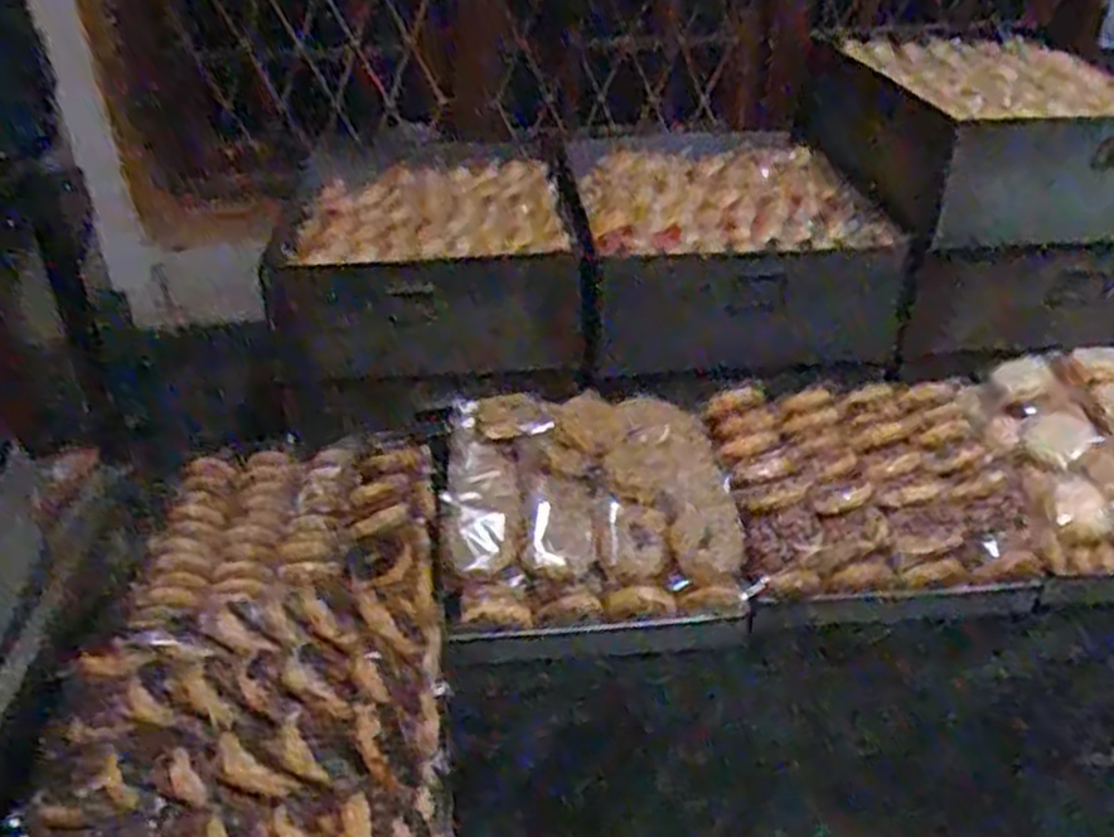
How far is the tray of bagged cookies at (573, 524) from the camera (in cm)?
135.3
